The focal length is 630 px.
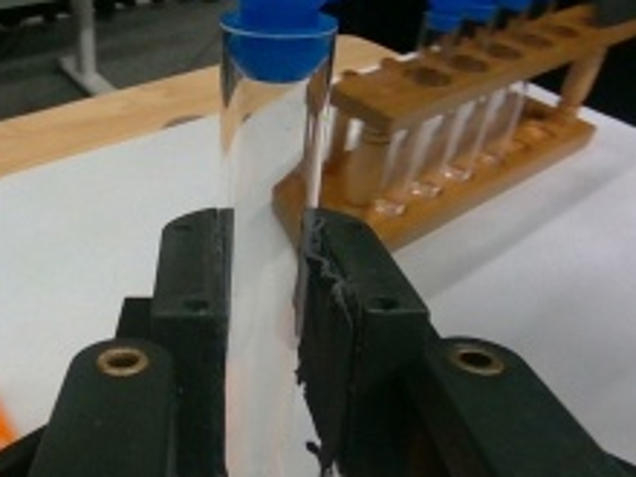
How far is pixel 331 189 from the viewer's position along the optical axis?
337 mm

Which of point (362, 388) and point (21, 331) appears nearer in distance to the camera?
point (362, 388)

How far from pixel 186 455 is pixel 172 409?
0.022 meters

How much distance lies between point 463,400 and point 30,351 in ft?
0.702

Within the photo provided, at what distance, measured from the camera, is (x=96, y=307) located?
10.30 inches

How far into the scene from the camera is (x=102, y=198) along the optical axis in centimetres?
32.4

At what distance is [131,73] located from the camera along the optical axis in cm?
185.4

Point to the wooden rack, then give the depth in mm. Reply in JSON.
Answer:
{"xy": [461, 157], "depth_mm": 369}

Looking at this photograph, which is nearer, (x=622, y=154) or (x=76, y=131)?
(x=76, y=131)

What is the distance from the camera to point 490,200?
38.2cm

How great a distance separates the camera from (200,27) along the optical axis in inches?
87.67

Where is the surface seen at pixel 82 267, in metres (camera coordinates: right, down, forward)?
(-0.110, 0.014, 0.279)

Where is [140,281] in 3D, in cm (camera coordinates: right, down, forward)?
(-8.2, 2.0, 27.9)

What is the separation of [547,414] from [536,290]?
10.56 inches

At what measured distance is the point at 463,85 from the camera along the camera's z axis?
29.3 centimetres

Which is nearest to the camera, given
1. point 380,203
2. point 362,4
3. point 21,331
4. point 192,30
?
point 21,331

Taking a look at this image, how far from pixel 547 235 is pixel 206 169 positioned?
0.624ft

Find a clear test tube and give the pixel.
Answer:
(261, 255)

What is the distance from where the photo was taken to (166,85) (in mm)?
486
